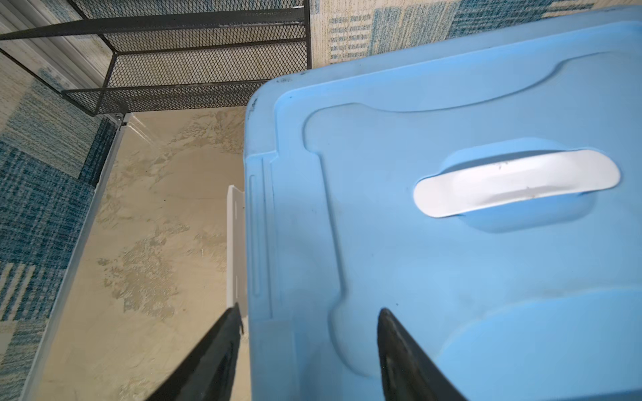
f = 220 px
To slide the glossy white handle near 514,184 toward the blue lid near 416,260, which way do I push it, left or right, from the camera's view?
left
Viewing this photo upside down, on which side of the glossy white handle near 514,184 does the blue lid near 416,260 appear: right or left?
right
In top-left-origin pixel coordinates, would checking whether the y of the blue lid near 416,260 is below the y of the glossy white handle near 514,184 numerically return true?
no
